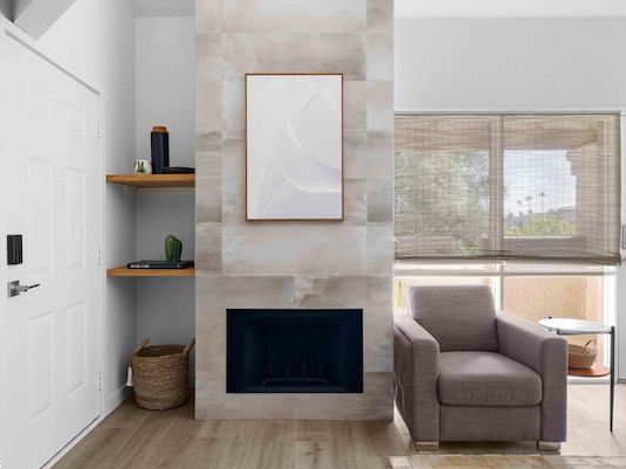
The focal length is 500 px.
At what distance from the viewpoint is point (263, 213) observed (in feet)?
9.99

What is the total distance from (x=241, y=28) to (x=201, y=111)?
1.83ft

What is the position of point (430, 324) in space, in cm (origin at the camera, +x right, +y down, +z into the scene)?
(75, 58, 325)

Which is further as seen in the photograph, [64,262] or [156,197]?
[156,197]

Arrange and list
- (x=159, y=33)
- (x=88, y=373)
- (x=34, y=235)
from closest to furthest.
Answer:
(x=34, y=235) → (x=88, y=373) → (x=159, y=33)

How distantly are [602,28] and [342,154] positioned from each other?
2.38 m

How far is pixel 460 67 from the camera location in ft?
12.6

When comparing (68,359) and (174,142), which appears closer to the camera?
(68,359)

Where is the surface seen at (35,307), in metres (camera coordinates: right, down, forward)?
(-1.31, 0.34, 2.33)

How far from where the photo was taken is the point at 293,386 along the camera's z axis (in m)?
3.10

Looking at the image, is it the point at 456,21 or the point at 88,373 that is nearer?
the point at 88,373

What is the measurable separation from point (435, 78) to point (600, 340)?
2406 millimetres

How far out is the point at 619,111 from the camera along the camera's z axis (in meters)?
3.87

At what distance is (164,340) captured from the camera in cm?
368

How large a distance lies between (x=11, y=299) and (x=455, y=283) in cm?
301

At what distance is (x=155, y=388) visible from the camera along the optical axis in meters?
3.17

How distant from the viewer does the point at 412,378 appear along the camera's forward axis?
2647mm

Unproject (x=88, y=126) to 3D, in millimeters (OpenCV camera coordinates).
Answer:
(-1310, -628, 2890)

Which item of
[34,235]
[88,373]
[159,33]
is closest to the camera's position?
[34,235]

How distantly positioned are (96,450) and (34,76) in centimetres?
191

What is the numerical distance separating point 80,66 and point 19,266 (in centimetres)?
122

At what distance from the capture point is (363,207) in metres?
3.09

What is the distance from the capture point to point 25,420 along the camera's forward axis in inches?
88.0
